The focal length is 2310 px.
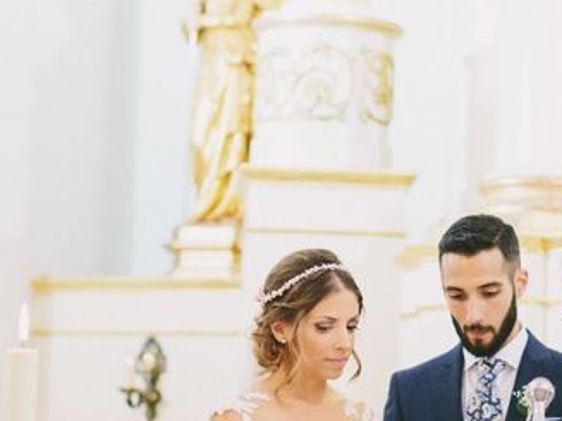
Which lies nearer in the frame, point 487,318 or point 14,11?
point 487,318

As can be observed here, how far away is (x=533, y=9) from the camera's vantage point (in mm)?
8348

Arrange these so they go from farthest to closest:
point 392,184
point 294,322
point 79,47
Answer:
point 79,47 > point 392,184 > point 294,322

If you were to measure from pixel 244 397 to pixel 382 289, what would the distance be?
3644mm

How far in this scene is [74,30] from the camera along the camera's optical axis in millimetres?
9490

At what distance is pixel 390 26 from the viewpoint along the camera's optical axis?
851 centimetres

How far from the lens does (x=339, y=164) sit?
8307 mm

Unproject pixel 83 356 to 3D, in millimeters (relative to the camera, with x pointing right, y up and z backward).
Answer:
(-735, -543, -8580)

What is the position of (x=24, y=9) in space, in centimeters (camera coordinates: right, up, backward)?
(-100, 79, -905)

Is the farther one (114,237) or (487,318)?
(114,237)

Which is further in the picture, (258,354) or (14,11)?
(14,11)

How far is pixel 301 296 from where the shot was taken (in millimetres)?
4400

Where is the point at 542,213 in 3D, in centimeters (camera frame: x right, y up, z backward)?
(91, -1, -803)

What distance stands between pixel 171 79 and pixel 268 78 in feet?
4.90

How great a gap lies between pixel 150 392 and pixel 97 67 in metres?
1.80

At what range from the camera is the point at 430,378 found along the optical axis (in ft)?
15.2

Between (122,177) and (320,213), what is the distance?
2.01 m

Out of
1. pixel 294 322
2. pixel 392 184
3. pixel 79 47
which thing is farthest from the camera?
pixel 79 47

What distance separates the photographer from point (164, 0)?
394 inches

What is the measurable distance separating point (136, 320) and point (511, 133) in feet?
5.06

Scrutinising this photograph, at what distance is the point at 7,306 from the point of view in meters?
8.72

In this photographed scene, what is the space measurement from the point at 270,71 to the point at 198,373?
1146 mm

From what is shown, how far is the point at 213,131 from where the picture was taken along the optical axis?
9137 mm
